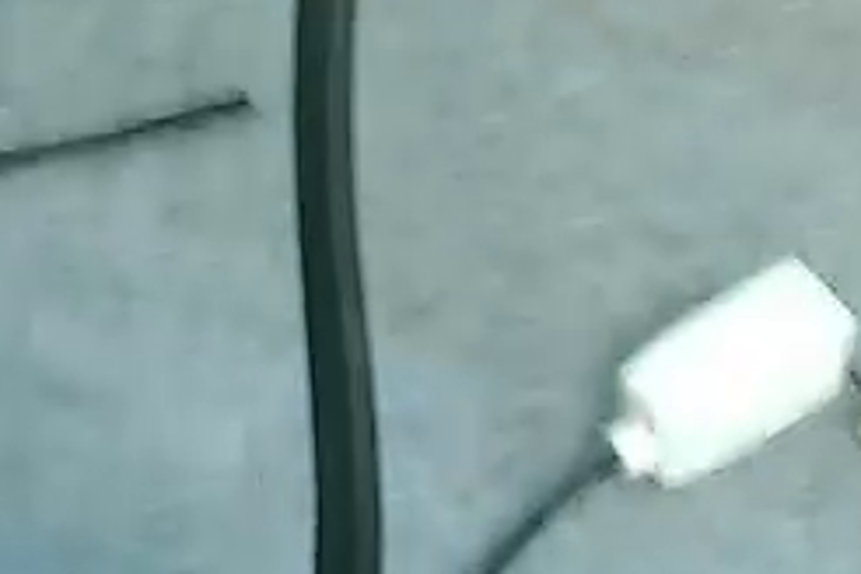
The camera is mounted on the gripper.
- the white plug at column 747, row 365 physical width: 32 mm
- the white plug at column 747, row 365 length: 62 mm
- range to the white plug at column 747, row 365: 347 mm
